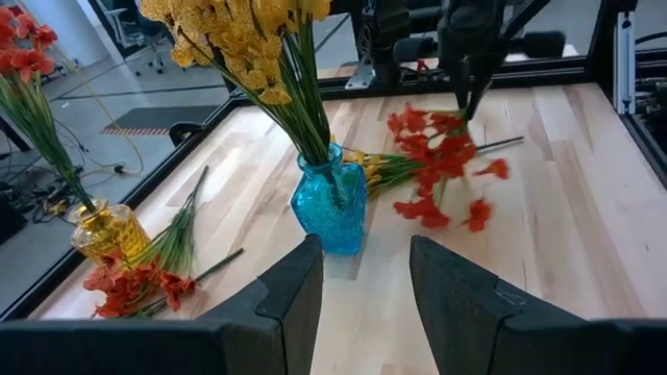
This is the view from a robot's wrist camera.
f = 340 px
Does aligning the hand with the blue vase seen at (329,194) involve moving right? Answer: no
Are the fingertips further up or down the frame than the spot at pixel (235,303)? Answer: up
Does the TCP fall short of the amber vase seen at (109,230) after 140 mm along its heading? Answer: yes
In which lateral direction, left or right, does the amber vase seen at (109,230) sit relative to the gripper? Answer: left
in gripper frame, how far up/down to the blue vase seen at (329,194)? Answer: down: 6.4 cm
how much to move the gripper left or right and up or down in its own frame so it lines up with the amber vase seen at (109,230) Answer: left: 28.6 cm and down: 12.9 cm
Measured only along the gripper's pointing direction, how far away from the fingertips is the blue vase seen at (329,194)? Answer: 22.2 cm
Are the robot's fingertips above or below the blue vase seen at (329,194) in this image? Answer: below
